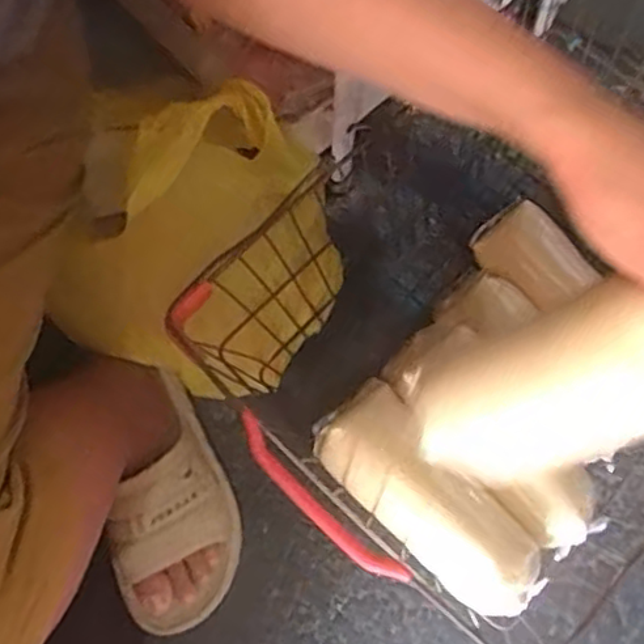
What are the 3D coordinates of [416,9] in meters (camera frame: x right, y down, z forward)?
(0.035, -0.116, 0.278)

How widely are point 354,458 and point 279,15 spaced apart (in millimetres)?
297

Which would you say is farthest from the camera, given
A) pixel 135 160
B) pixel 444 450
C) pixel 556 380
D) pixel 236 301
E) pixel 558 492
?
pixel 236 301

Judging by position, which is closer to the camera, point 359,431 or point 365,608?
point 359,431

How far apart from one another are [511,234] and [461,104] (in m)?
0.335

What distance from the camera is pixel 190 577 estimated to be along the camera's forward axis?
2.072 ft

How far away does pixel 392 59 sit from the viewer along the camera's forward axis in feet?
0.958

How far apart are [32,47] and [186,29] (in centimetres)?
26.9

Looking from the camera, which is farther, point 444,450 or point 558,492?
point 558,492

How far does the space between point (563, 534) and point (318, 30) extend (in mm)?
363

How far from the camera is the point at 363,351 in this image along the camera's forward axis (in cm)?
74.2

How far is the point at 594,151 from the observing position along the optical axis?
0.870 ft

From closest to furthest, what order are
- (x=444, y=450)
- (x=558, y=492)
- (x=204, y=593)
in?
1. (x=444, y=450)
2. (x=558, y=492)
3. (x=204, y=593)

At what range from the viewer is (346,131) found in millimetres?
624

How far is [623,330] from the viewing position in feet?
0.966

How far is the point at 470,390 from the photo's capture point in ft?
1.111

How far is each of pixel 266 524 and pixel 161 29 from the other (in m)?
0.439

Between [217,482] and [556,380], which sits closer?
[556,380]

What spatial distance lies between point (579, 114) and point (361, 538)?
11.23 inches

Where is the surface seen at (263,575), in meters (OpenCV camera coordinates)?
(-0.049, 0.212, 0.655)

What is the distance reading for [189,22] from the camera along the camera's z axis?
0.627 metres

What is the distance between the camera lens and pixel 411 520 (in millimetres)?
497

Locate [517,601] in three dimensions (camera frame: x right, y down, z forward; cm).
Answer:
(12.1, 17.2, 48.1)
